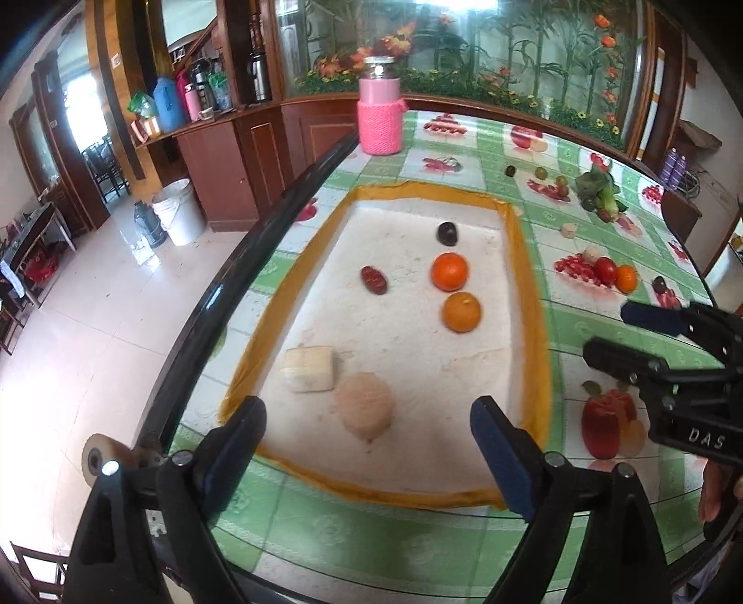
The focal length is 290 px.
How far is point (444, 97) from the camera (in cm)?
93.3
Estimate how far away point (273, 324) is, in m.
0.204
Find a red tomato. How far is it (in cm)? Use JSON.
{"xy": [604, 267], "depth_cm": 24.3}
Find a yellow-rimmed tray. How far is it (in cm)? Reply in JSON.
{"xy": [426, 462], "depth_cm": 16.4}
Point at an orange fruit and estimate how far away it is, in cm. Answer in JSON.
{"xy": [460, 311], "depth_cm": 20.8}
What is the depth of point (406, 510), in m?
0.149
